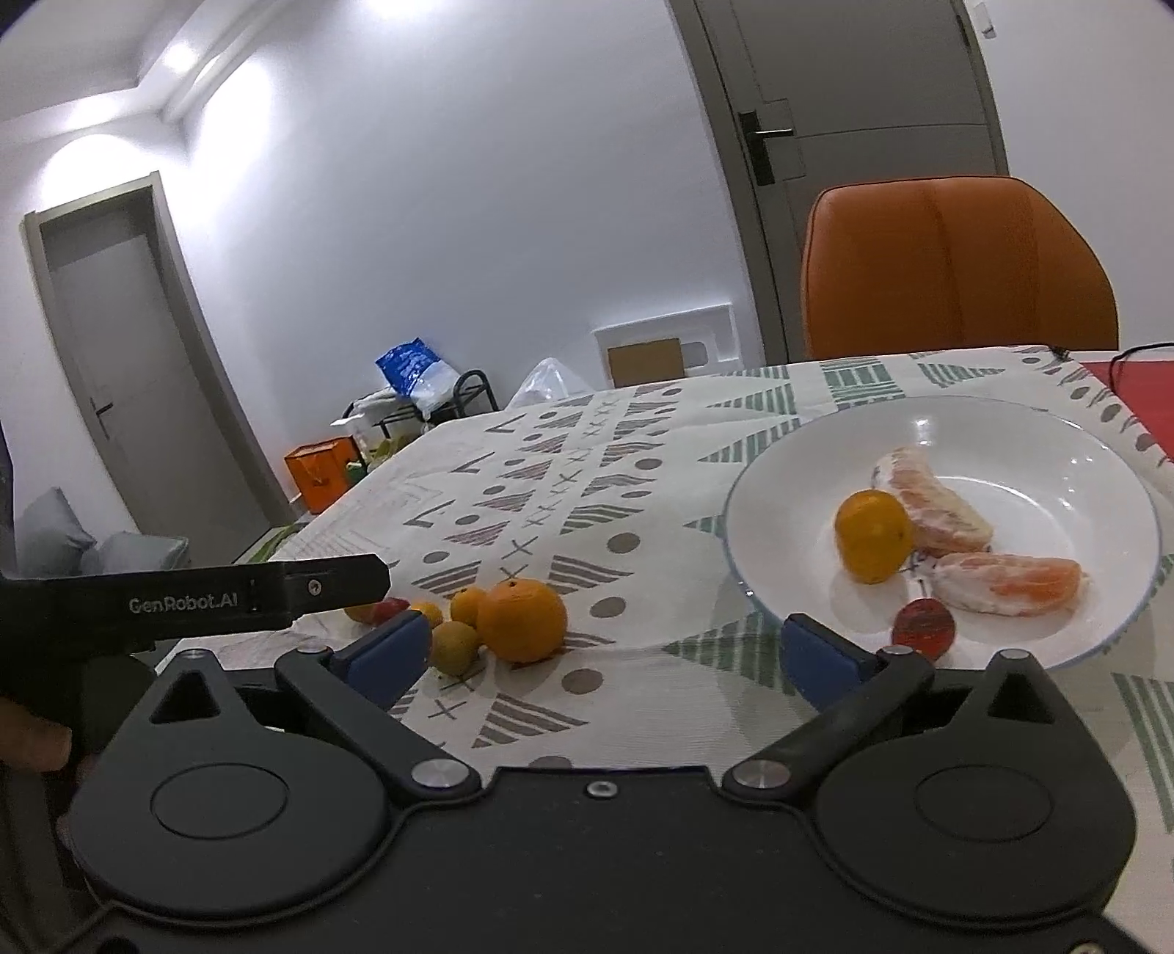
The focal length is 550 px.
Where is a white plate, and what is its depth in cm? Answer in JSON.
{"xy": [1054, 492], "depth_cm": 20.2}
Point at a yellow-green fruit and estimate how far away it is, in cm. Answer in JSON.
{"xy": [454, 641], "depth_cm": 24.6}
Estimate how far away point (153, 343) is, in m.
1.86
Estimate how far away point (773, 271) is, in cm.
148.4
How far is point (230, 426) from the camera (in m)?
2.24
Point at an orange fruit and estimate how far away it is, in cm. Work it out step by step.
Position in the image: (523, 614)
Edges: (478, 620), (566, 620)
Apparent size = 566 - 478 = 88 px
Real size: about 4.1 cm
Depth = focal length * real size / apparent size = 550 * 4.1 / 88 = 25.6 cm
